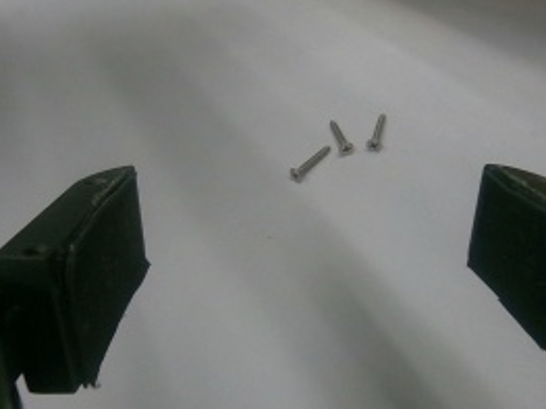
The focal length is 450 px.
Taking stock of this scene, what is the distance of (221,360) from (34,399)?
0.246 feet

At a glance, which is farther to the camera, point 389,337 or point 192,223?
point 192,223

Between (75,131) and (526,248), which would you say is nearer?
(526,248)

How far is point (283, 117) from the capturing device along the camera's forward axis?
237 mm

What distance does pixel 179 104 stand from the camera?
265 millimetres

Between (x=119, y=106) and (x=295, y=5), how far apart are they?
0.137 m

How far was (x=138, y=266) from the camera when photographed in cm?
10.0

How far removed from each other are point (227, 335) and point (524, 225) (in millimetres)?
114

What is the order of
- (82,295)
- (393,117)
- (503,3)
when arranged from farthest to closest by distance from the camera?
(503,3)
(393,117)
(82,295)

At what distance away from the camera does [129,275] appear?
0.094 metres

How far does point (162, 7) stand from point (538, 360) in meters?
0.338

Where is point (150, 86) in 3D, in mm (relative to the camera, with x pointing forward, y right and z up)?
(285, -77, 75)

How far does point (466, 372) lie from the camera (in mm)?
140

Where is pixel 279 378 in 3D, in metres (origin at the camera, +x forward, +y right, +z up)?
(0.153, 0.002, -0.059)

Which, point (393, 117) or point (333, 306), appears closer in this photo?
point (333, 306)

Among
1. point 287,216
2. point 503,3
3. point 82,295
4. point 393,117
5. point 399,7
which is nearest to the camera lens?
point 82,295

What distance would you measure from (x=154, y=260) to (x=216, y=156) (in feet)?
0.205

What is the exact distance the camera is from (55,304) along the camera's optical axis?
0.221 feet

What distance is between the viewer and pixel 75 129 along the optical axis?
10.84 inches

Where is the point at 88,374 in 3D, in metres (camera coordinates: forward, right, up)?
(0.074, -0.031, -0.028)

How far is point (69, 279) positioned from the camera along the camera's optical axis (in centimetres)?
6.9

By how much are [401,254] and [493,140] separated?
7.0cm

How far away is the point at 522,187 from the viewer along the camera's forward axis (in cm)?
8.7
